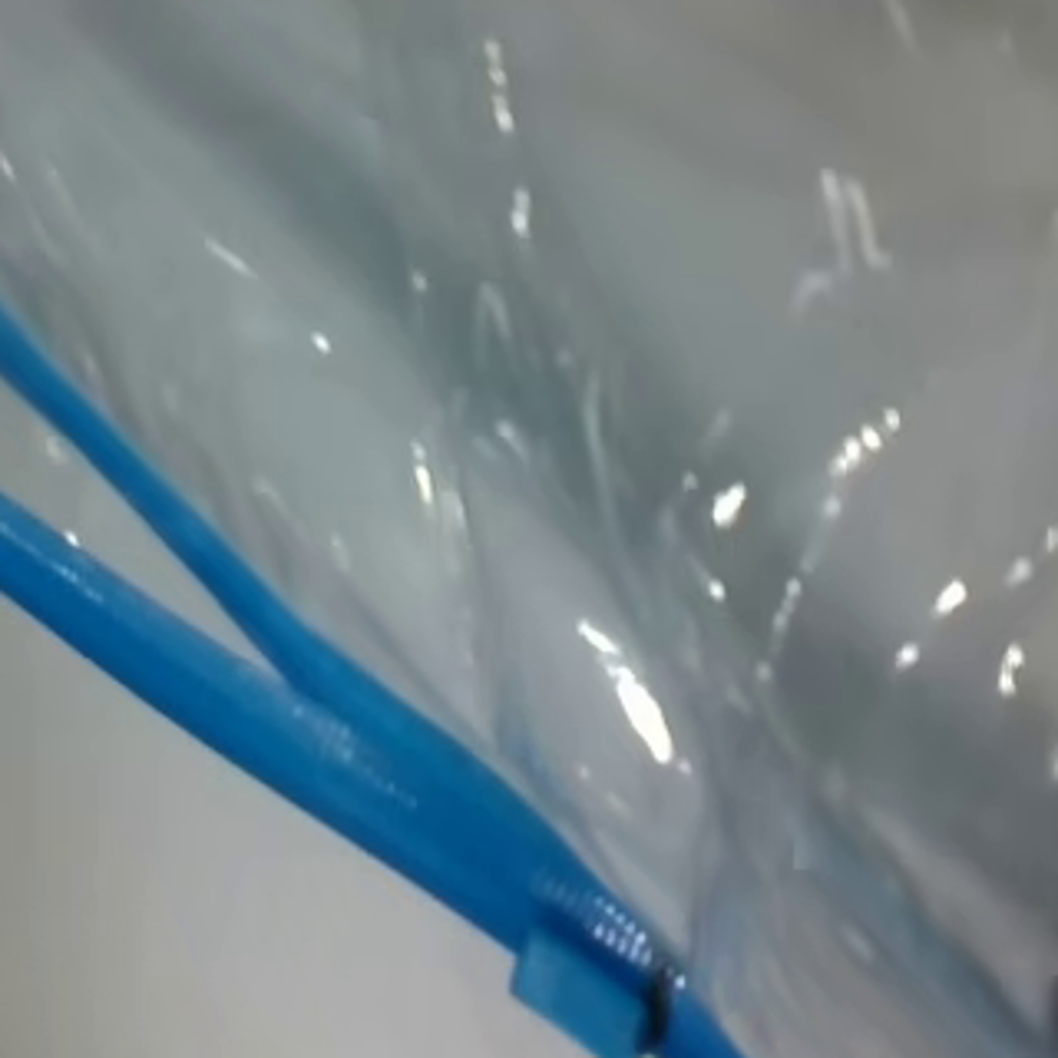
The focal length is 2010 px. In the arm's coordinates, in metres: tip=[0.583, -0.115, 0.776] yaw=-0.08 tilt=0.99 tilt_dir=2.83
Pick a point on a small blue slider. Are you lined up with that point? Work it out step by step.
Small blue slider: at (586, 993)
Where the gripper would land, going straight down: (931, 736)
Error right in the image ≈ -0.009 m
Error up in the image ≈ -0.016 m
Image right, in the arm's axes = (cos(yaw), sin(yaw)) = (cos(-0.08), sin(-0.08)) = (0.997, -0.080)
Image up, in the arm's axes = (-sin(yaw), cos(yaw)) = (0.080, 0.997)
Move = error right × image right + error up × image up = -0.009 × (0.997, -0.080) + (-0.016) × (0.080, 0.997) = (-0.010, -0.015) m
Target = tip + move = (0.583, -0.115) + (-0.010, -0.015) = (0.573, -0.130) m
Distance to move = √((-0.010)² + (-0.015)²) = 0.018 m
Lined up (within 0.02 m)? 0.018 < 0.02, so yes
